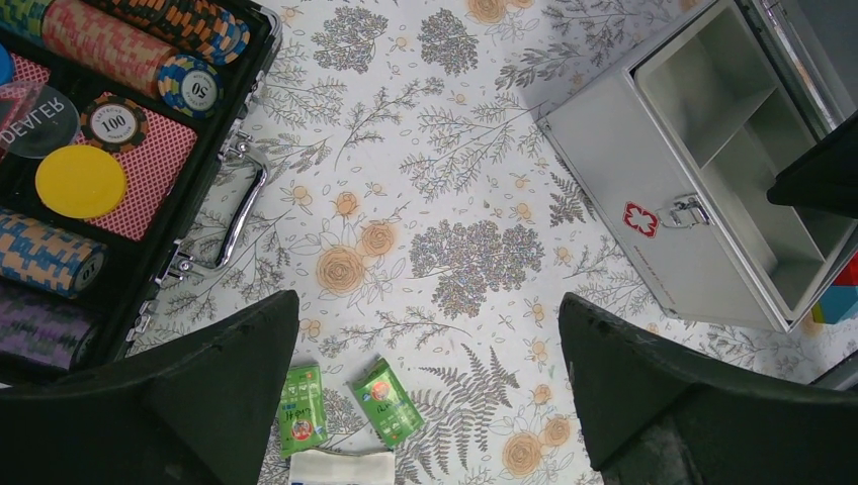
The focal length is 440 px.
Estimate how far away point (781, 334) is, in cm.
50.5
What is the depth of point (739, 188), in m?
0.377
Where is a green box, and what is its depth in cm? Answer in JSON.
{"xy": [379, 393], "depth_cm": 34.6}
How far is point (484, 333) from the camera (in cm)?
39.6
